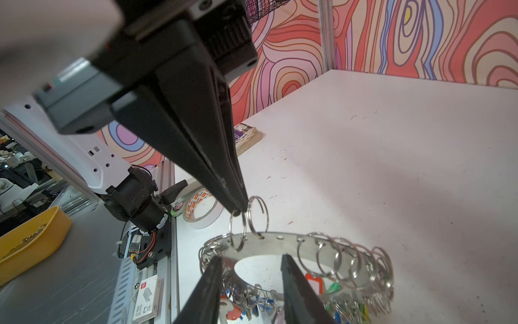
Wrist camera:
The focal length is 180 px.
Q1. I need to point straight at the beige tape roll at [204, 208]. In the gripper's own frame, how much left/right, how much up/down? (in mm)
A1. Left: 106mm and down: 180mm.

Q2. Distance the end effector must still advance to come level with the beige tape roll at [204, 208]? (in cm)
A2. 25.5cm.

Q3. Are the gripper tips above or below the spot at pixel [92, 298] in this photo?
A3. Above.

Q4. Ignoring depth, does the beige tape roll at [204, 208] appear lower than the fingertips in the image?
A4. No.

